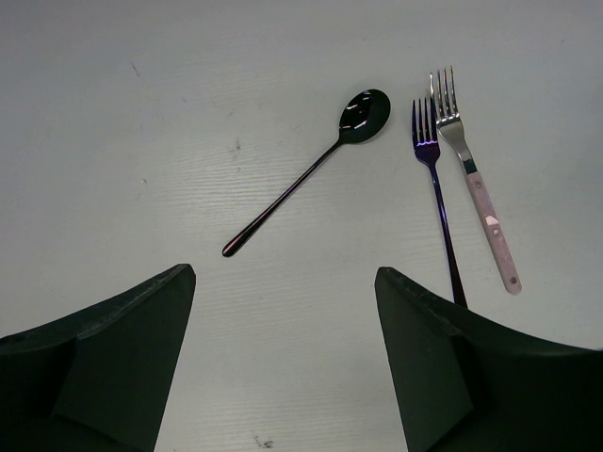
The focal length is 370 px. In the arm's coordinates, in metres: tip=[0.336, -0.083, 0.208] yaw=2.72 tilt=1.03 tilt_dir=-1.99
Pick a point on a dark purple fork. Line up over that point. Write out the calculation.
Dark purple fork: at (435, 188)
Going straight down, the gripper lands at: (293, 280)
Offset right in the image: about 0.132 m
Offset up in the image: about 0.085 m
Image right, in the arm's axes = (cos(yaw), sin(yaw)) = (cos(2.72), sin(2.72)) = (-0.912, 0.409)
Image up, in the arm's axes = (-sin(yaw), cos(yaw)) = (-0.409, -0.912)
Move = offset right * image right + offset up * image up = 0.132 * (-0.912, 0.409) + 0.085 * (-0.409, -0.912) = (-0.155, -0.024) m
Goal = tip + move = (0.336, -0.083) + (-0.155, -0.024) = (0.181, -0.107) m
Distance to move = sqrt((-0.155)^2 + (-0.024)^2) = 0.157 m
Lined up already (within 0.02 m)? 0.157 >= 0.02, so no
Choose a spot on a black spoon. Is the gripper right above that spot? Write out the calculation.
Black spoon: at (362, 119)
Going straight down, the gripper lands at: (293, 280)
Offset right in the image: about 0.063 m
Offset up in the image: about 0.146 m
Image right, in the arm's axes = (cos(yaw), sin(yaw)) = (cos(2.72), sin(2.72)) = (-0.912, 0.409)
Image up, in the arm's axes = (-sin(yaw), cos(yaw)) = (-0.409, -0.912)
Move = offset right * image right + offset up * image up = 0.063 * (-0.912, 0.409) + 0.146 * (-0.409, -0.912) = (-0.117, -0.107) m
Goal = tip + move = (0.336, -0.083) + (-0.117, -0.107) = (0.219, -0.190) m
Distance to move = sqrt((-0.117)^2 + (-0.107)^2) = 0.159 m
Lined up (within 0.02 m)? 0.159 >= 0.02, so no
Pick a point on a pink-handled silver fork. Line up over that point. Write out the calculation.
Pink-handled silver fork: at (480, 202)
Going straight down, the gripper lands at: (293, 280)
Offset right in the image: about 0.171 m
Offset up in the image: about 0.071 m
Image right, in the arm's axes = (cos(yaw), sin(yaw)) = (cos(2.72), sin(2.72)) = (-0.912, 0.409)
Image up, in the arm's axes = (-sin(yaw), cos(yaw)) = (-0.409, -0.912)
Move = offset right * image right + offset up * image up = 0.171 * (-0.912, 0.409) + 0.071 * (-0.409, -0.912) = (-0.185, 0.005) m
Goal = tip + move = (0.336, -0.083) + (-0.185, 0.005) = (0.151, -0.078) m
Distance to move = sqrt((-0.185)^2 + 0.005^2) = 0.185 m
Lined up already (within 0.02 m)? 0.185 >= 0.02, so no
